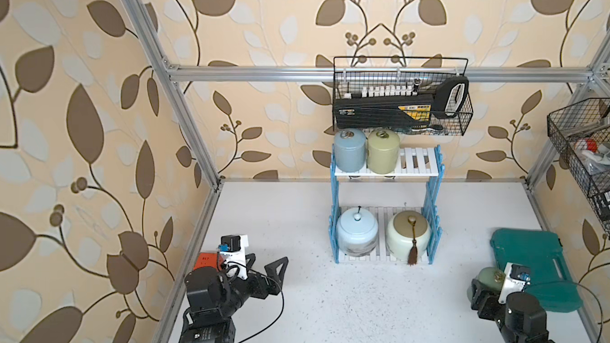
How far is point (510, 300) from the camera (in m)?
0.635
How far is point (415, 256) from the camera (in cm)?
95.8
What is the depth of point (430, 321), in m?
0.901
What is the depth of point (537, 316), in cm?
59.5
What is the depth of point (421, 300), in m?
0.933
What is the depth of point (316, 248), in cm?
104.4
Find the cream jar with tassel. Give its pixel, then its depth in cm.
(407, 231), 93.7 cm
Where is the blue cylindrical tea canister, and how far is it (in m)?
(350, 144), 0.812 m
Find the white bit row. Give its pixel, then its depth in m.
(390, 90), 0.844 m
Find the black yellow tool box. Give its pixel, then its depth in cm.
(396, 111), 84.0 cm
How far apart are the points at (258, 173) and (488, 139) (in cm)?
82.8
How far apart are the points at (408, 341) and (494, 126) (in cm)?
72.9
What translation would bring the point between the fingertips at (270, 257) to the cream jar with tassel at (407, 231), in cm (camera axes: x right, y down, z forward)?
34.9, -5.5, 15.2
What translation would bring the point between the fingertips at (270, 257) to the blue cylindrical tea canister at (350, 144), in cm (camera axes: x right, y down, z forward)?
18.8, -27.3, 2.8
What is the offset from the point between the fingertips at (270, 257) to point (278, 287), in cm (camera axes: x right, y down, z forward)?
3.7, 5.2, -7.7
